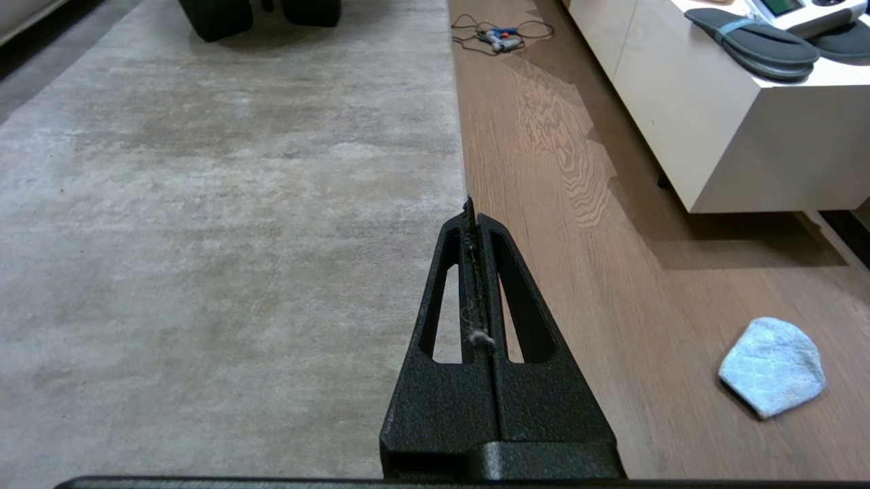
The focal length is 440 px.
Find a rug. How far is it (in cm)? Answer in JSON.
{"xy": [231, 170], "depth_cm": 119.7}
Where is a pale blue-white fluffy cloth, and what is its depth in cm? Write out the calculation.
Location: (771, 372)
Edges: (744, 399), (806, 335)
Size in pixels = √((806 - 744)² + (399 - 335)²) = 89 px
Actual size ≈ 16.4 cm
Distance from the camera = focal length · actual size / size in pixels = 440 · 16.4 / 89 = 81.1 cm
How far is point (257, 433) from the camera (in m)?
0.75
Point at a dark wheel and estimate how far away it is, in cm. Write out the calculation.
Location: (228, 22)
Edges: (189, 21), (252, 21)
Size in pixels = 252 - 189 = 63 px
Actual size ≈ 23.2 cm
Distance from the camera = focal length · actual size / size in pixels = 440 · 23.2 / 63 = 162.0 cm
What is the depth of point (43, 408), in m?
0.77
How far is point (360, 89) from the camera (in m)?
1.49
